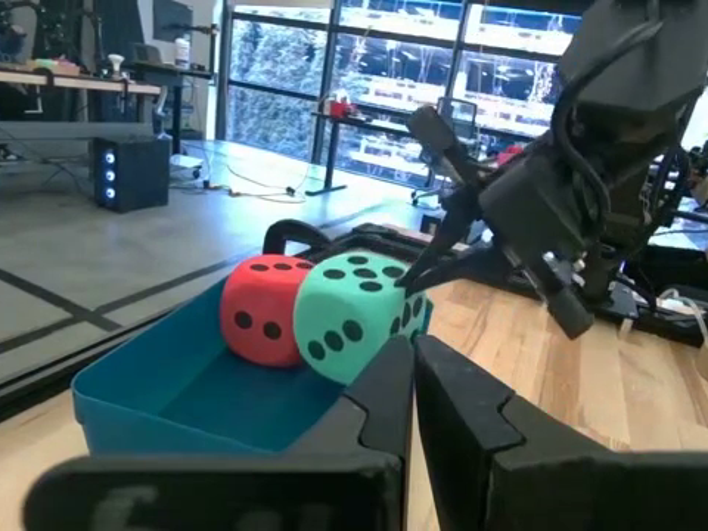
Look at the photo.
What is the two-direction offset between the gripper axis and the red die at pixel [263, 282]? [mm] Left 103 mm / down 90 mm
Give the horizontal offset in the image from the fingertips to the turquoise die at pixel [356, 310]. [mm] Left 23 mm
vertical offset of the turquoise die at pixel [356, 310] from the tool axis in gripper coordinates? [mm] Down 91 mm
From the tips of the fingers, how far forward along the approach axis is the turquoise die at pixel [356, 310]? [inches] About 8.7 in
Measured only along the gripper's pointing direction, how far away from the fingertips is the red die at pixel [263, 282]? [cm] About 27.4 cm
